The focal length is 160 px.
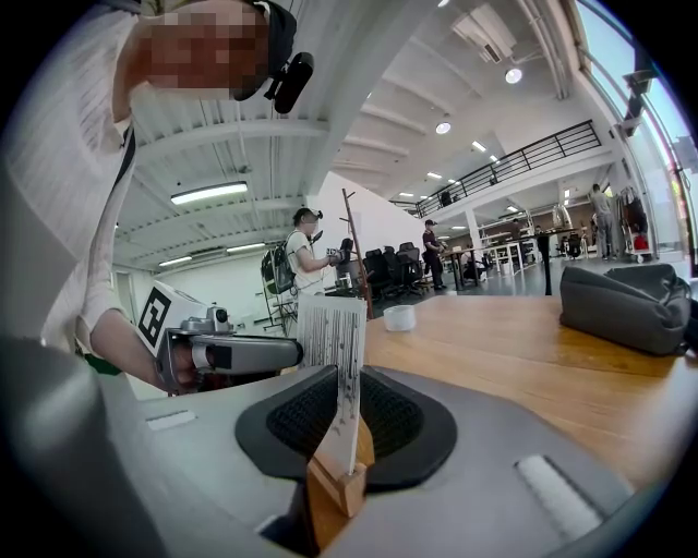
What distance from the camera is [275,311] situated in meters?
4.506

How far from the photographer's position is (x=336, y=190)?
10.477ft

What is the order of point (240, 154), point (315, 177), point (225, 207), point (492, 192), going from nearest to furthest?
point (240, 154) < point (315, 177) < point (225, 207) < point (492, 192)

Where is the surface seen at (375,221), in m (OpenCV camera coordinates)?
(0.607, -1.403, 3.592)

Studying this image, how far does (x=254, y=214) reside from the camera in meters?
3.429

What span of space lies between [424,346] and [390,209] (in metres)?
4.139

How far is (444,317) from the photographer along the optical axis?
527mm

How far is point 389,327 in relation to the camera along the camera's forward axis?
54.7cm

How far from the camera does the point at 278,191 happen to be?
2.841 meters

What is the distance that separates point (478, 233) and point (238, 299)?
7.794m

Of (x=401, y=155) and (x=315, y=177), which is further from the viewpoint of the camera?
(x=401, y=155)

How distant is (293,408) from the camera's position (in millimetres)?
60

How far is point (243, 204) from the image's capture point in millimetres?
2864

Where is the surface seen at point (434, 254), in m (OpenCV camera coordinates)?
(1.760, -0.597, 3.149)

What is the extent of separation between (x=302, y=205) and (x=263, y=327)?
3.520 metres

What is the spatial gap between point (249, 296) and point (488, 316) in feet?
17.730

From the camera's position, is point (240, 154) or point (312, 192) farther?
point (312, 192)
